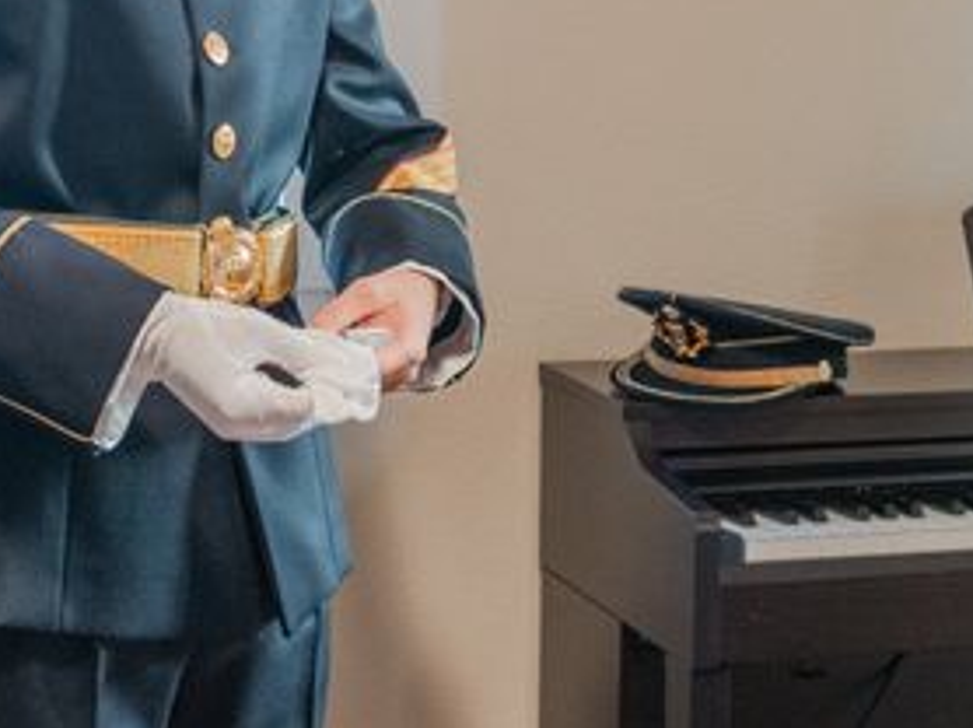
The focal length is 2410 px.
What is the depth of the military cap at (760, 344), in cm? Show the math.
Edge pixels: (617, 298), (874, 333)
True size ~ 23.2 cm
Apparent size = sqrt((874 - 617)**2 + (333 - 298)**2) = 259 px
Depth = focal length * true size / apparent size = 2410 * 23.2 / 259 = 215.9 cm
